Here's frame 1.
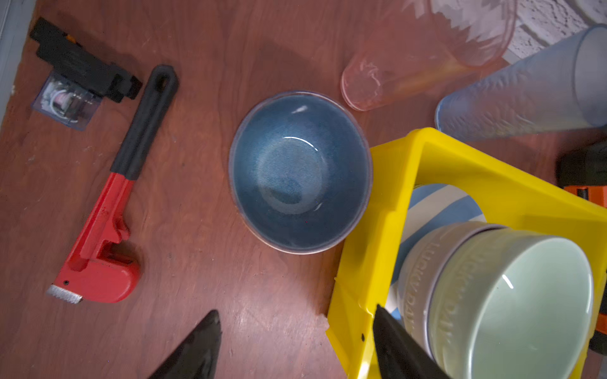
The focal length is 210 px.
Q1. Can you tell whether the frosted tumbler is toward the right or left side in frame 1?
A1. right

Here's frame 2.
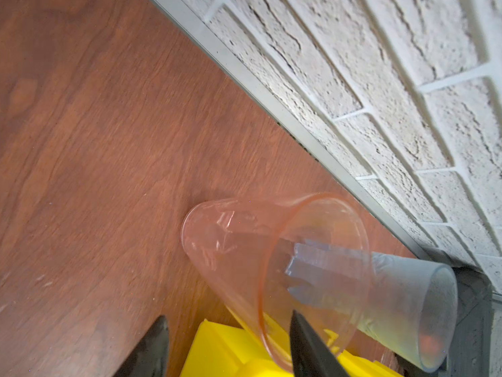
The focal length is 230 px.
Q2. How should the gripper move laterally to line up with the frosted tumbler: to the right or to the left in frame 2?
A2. right

